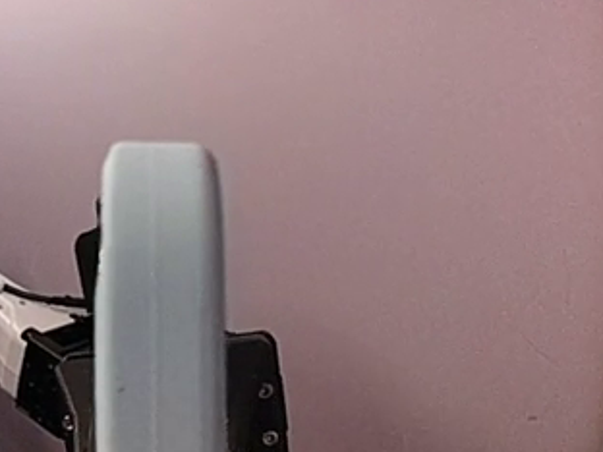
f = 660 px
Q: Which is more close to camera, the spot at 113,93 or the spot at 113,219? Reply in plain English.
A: Closer: the spot at 113,219
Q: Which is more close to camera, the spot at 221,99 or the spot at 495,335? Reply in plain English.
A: Closer: the spot at 221,99
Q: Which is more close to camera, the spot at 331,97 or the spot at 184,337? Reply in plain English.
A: Closer: the spot at 184,337
